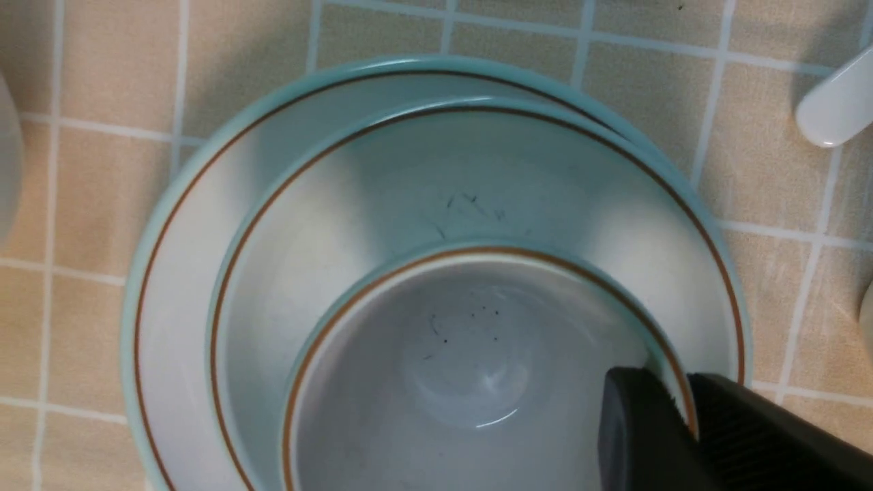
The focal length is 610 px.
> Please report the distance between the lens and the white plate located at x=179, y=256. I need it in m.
In camera coordinates, the white plate located at x=179, y=256 has a depth of 0.170 metres.
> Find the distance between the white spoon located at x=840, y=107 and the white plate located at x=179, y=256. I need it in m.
In the real scene, the white spoon located at x=840, y=107 and the white plate located at x=179, y=256 are separated by 0.186 metres, point to point.
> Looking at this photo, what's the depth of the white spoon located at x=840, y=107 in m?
The range from the camera to the white spoon located at x=840, y=107 is 0.169 metres.
